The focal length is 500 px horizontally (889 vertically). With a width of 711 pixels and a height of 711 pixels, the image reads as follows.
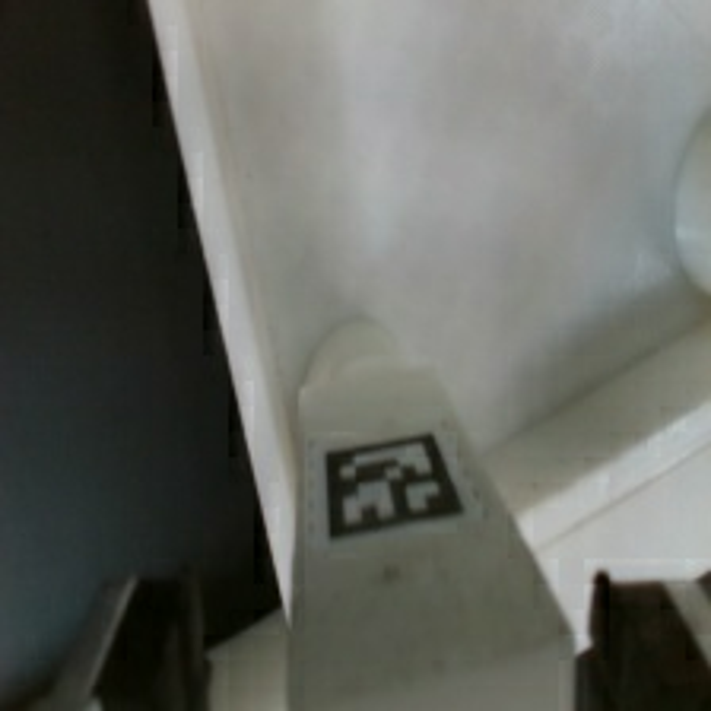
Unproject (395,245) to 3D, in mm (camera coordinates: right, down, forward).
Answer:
(10, -16, 141)

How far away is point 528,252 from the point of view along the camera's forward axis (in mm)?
146

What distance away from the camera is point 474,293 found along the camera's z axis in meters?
0.145

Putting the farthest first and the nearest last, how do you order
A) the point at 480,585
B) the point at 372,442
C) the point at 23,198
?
the point at 23,198 > the point at 372,442 > the point at 480,585

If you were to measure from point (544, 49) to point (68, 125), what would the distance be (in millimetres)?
126

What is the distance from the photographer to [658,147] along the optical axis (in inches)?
5.72

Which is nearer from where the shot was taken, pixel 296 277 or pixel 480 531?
pixel 480 531

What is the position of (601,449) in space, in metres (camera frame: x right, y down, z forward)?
(0.064, 0.015, 0.133)

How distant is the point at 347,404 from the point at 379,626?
0.048 metres

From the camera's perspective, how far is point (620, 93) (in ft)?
0.466

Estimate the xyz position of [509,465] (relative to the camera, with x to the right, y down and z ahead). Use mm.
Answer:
(43, 19, 144)

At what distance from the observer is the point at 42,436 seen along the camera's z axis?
0.138 metres

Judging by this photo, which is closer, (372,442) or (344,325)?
(372,442)

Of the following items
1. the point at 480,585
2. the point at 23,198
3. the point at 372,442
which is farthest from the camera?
the point at 23,198

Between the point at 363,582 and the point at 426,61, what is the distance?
0.303 feet

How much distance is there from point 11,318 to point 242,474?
0.065 m

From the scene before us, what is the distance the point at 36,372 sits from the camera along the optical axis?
0.136 metres

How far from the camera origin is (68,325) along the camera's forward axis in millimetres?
135

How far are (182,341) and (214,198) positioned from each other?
0.040m

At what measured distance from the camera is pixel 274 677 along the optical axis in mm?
138

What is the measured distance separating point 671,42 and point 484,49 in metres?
0.054

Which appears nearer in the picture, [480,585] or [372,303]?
[480,585]

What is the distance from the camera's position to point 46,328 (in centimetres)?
13.5
